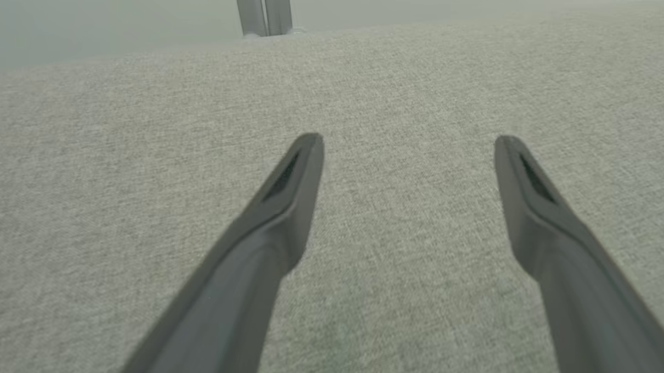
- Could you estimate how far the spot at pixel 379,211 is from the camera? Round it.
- approximately 0.16 metres
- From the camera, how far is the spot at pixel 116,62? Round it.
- approximately 0.29 metres
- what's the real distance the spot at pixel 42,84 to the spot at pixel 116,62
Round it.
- approximately 0.04 metres
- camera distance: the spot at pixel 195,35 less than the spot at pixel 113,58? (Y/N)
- N
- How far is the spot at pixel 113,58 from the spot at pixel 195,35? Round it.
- approximately 0.33 metres
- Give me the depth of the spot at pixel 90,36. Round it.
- approximately 0.57 metres
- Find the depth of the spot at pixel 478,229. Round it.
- approximately 0.15 metres
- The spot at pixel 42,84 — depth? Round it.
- approximately 0.27 metres
